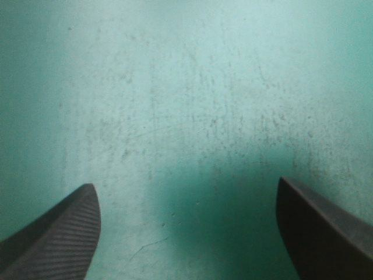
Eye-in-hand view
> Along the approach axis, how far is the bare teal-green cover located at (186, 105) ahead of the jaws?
About 227 millimeters along the axis.
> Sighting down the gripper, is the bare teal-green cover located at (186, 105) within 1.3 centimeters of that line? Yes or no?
No
